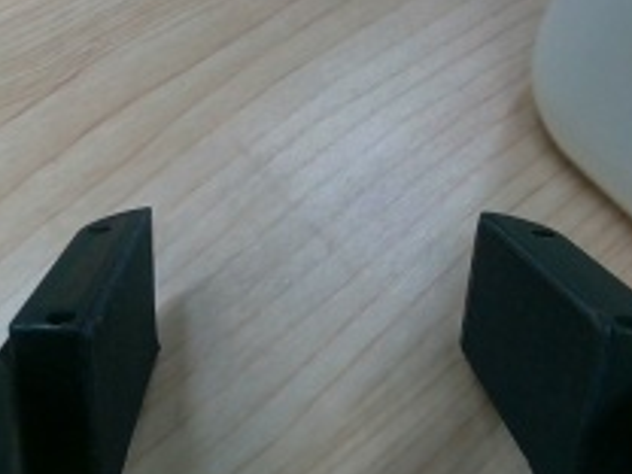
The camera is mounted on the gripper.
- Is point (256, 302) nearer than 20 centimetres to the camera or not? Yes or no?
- yes
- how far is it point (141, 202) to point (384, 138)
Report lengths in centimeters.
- 4.8 centimetres
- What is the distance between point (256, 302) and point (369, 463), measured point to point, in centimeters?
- 3.1 centimetres
